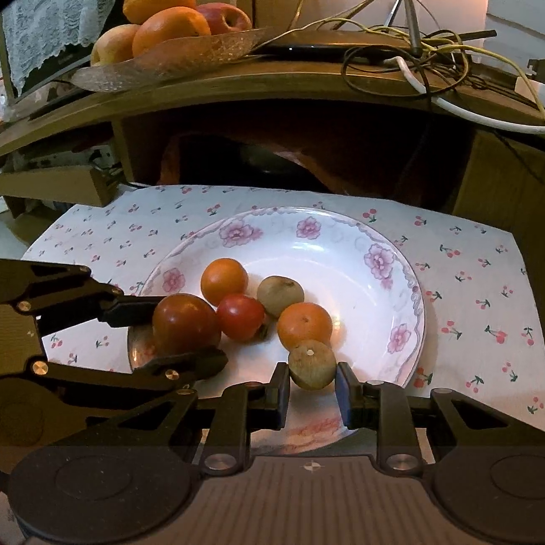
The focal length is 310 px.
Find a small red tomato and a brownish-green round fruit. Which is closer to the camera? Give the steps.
Small red tomato: at (239, 316), depth ≈ 17.6 cm
Brownish-green round fruit: at (312, 364), depth ≈ 13.8 cm
Comparison: 13.8 < 17.6
Closer: brownish-green round fruit
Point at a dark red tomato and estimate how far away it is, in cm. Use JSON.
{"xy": [185, 323], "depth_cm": 15.4}
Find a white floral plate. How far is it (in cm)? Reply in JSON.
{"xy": [352, 260], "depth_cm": 22.1}
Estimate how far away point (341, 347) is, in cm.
18.6
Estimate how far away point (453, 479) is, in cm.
4.6
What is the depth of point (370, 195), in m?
0.344
